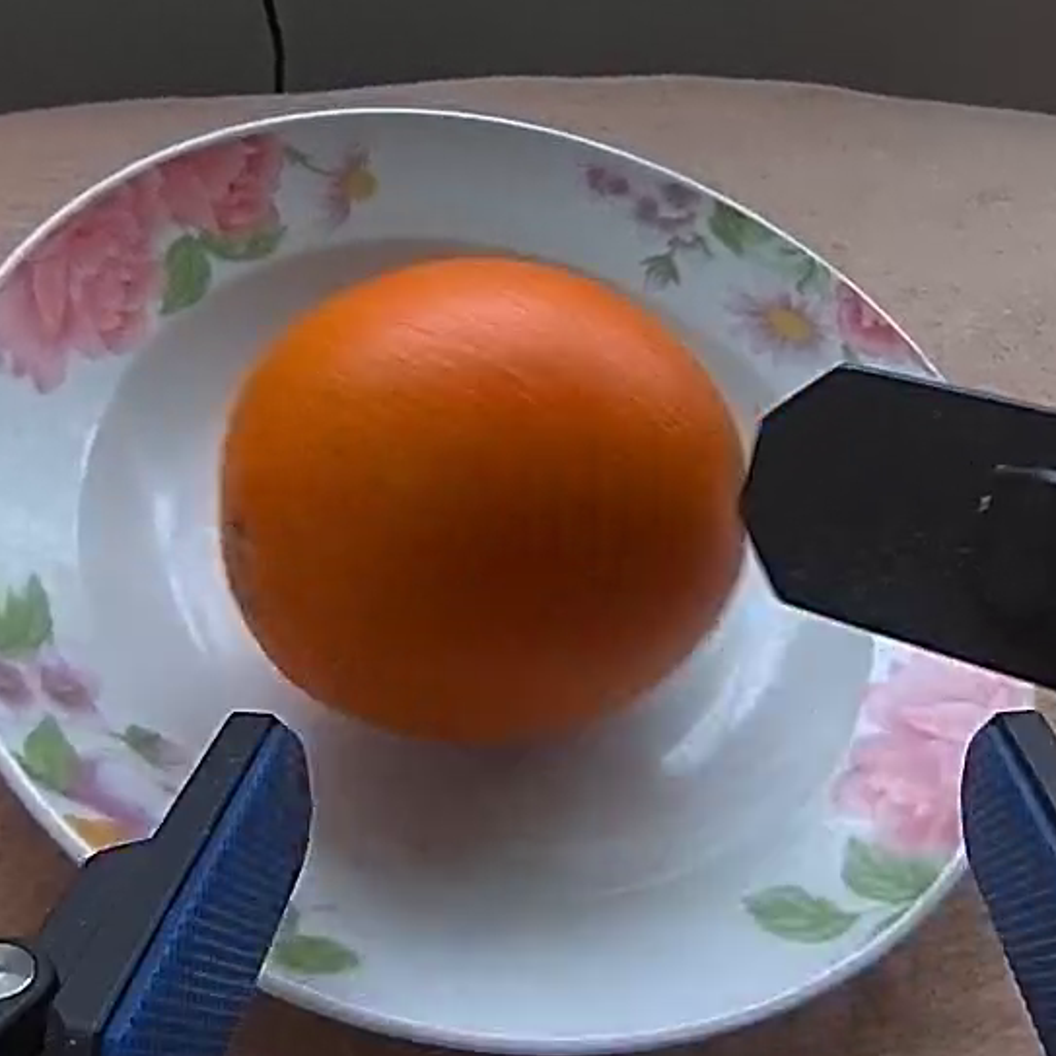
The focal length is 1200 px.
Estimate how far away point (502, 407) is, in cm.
13.5
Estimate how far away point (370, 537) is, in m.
0.131
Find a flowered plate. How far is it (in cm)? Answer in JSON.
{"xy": [20, 372], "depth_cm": 17.0}
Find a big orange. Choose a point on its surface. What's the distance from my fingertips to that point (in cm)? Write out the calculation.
Where the fingertips would meet: pixel (637, 731), depth ≈ 13.1 cm
Big orange: pixel (483, 498), depth ≈ 13.2 cm
Ahead = object depth - fingertip depth = 13.2 - 13.1 = 0.1 cm
Right of the fingertips ≈ -1.7 cm
Down from the fingertips ≈ -2.6 cm
Distance = sqrt(ahead^2 + right^2 + down^2) = sqrt(0.1^2 + (-1.7)^2 + (-2.6)^2) = 3.1 cm
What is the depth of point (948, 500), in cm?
8.2
